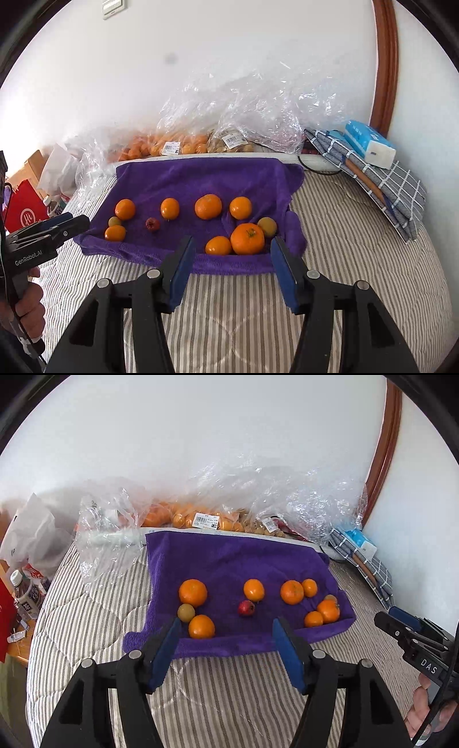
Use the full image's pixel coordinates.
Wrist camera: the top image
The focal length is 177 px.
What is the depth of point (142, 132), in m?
0.465
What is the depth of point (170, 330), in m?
0.158
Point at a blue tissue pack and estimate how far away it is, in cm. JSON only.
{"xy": [368, 143], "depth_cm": 28.5}
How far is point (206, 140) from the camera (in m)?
0.423
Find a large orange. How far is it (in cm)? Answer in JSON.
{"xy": [247, 238], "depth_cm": 20.6}
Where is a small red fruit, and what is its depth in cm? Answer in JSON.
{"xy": [152, 224], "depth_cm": 25.9}
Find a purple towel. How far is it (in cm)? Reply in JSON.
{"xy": [201, 177], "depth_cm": 34.3}
